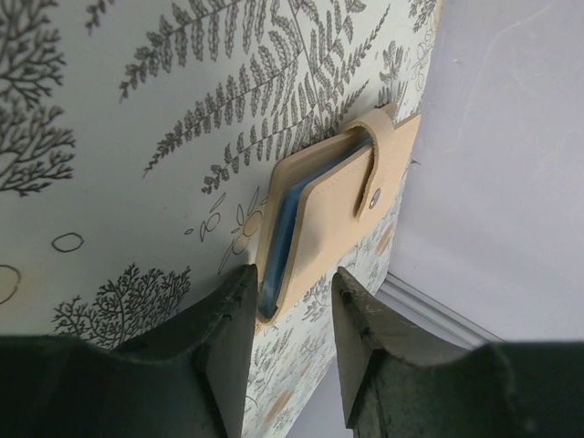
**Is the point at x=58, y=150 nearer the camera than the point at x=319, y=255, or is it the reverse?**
The point at x=58, y=150.

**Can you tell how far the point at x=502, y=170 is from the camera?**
27.7cm.

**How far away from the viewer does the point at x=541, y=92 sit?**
20.9cm.

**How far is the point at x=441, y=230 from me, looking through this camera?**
41.3cm.

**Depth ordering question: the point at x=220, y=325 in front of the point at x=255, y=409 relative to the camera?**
Yes.

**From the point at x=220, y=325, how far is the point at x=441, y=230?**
37.0cm.

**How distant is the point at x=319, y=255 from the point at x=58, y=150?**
11.2cm.

